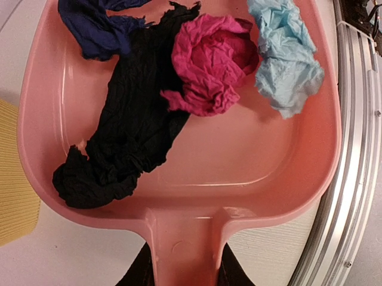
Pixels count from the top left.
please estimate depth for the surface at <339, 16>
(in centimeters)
I'd estimate 27 centimeters.
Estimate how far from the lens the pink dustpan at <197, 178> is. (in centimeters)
Around 10 centimeters.
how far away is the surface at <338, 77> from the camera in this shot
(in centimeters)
26 centimeters, roughly.
